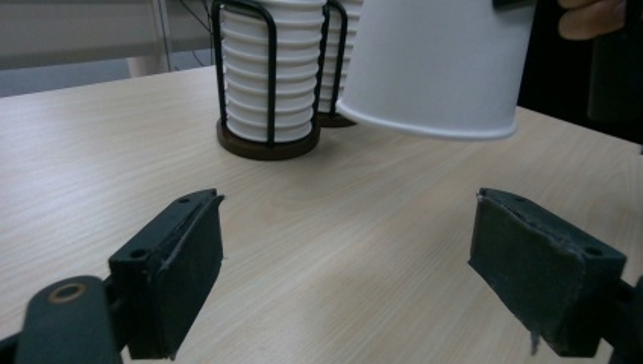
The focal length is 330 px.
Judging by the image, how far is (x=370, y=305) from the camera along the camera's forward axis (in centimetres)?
18.4

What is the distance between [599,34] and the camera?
0.180 metres

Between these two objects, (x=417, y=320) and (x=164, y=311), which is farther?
(x=417, y=320)

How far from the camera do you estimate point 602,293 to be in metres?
0.064

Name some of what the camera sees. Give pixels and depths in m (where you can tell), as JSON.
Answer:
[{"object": "black wire holder", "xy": [266, 144]}, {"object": "cup", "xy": [431, 69], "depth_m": 0.146}]

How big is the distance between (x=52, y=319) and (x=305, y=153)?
25.7 cm

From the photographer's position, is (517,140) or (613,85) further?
(517,140)

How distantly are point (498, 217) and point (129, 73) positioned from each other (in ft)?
4.372

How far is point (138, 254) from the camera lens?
0.066m

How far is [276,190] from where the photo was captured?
10.16 inches

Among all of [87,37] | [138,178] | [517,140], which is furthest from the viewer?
[87,37]

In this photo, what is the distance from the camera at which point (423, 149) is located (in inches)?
13.30

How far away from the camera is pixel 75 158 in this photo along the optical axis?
0.264m

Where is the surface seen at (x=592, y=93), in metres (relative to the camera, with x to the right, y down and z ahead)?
(0.167, -0.055, 0.201)

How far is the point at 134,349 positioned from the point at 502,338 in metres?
0.180

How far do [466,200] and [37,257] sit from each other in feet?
0.979

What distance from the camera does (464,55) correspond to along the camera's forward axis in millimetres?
143

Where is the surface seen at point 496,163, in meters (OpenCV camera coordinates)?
(0.176, -0.019, 0.330)
